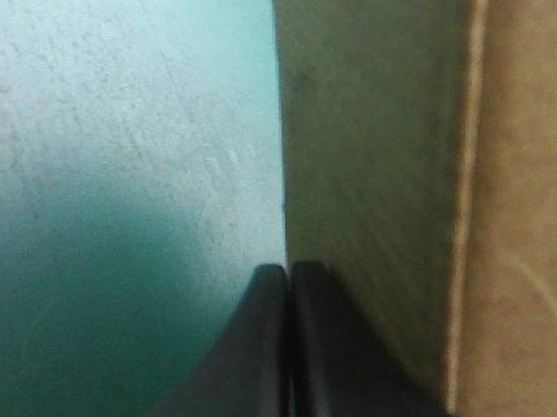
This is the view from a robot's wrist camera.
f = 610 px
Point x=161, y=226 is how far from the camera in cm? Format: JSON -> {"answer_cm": 35.9}
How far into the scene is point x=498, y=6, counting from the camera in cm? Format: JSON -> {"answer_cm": 5.4}
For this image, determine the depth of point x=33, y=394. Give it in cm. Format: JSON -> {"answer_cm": 28.0}
